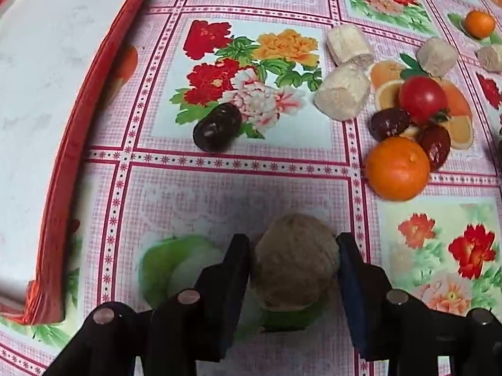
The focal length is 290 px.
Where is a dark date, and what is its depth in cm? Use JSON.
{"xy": [217, 129], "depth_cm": 13.1}
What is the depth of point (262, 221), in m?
0.134
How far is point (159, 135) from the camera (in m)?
0.142
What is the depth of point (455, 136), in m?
0.180
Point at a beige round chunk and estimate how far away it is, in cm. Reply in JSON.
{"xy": [296, 257], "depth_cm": 10.0}
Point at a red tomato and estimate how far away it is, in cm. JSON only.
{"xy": [422, 97], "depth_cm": 15.4}
